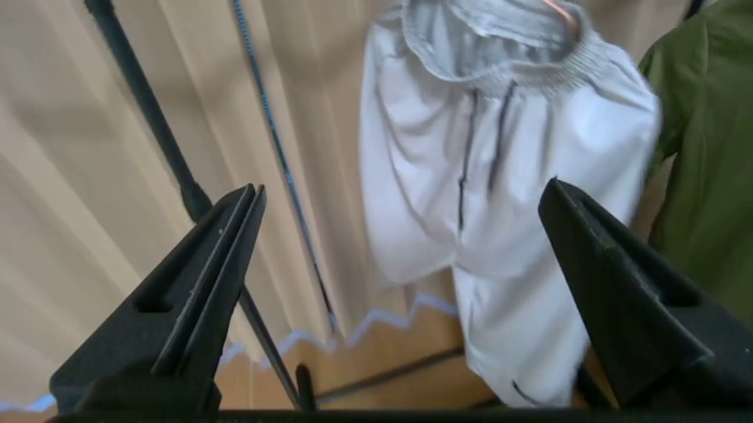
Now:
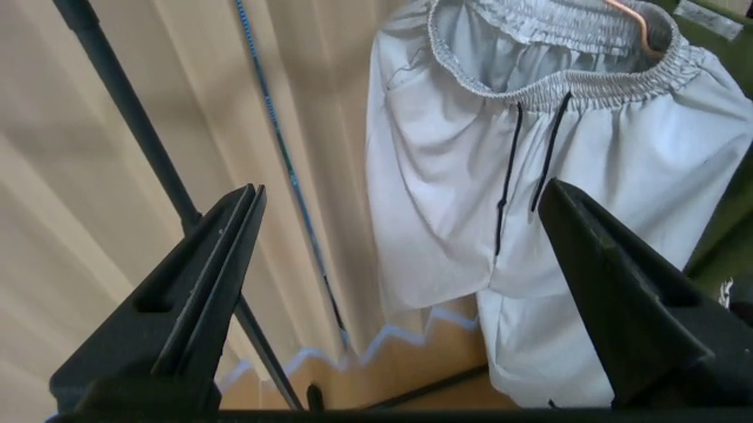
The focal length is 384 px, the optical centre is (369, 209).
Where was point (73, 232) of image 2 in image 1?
[75, 210]
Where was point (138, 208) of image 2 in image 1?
[137, 189]
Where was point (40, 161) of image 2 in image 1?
[47, 141]
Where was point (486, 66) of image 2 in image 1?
[459, 56]
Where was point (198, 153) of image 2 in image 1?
[194, 137]
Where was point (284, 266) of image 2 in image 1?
[275, 248]
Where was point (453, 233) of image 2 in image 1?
[428, 209]
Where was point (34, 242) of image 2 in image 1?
[37, 221]
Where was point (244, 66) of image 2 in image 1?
[238, 54]
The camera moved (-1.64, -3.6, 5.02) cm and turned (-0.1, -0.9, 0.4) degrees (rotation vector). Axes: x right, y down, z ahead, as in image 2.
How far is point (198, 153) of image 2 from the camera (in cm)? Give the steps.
In image 1: (194, 137)
Lens distortion: small
With the camera's turn undone = (194, 137) rotated by (0.1, 0.9, -0.4) degrees = (201, 138)
Disparity in y = 138 - 153 = -15 px
Pixels from centre = 138 - 209 = -71 px
Depth = (focal length × move down - pixels from centre × move ahead) / disparity = (384 × (-3.6) - (-71) × 5.02) / (-15) = (-1382.4 - (-356.42)) / (-15) = -1025.98 / (-15) = 68.4 cm
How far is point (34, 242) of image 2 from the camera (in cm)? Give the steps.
In image 1: (37, 221)
Lens distortion: small
With the camera's turn undone = (37, 221) rotated by (0.1, 0.9, -0.4) degrees = (48, 222)
Disparity in y = 222 - 242 = -20 px
Pixels from centre = 222 - 209 = 13 px
Depth = (focal length × move down - pixels from centre × move ahead) / disparity = (384 × (-3.6) - 13 × 5.02) / (-20) = (-1382.4 - 65.26) / (-20) = -1447.66 / (-20) = 72.4 cm
